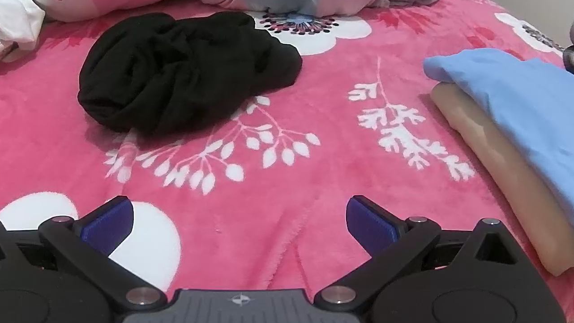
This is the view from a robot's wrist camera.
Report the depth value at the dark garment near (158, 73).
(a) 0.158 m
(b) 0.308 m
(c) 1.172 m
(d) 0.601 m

(b) 0.308 m

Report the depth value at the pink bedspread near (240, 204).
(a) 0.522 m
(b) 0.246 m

(b) 0.246 m

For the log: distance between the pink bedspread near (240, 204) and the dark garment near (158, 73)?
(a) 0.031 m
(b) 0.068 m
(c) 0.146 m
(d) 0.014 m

(c) 0.146 m

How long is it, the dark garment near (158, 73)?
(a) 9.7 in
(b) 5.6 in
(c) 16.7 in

(a) 9.7 in

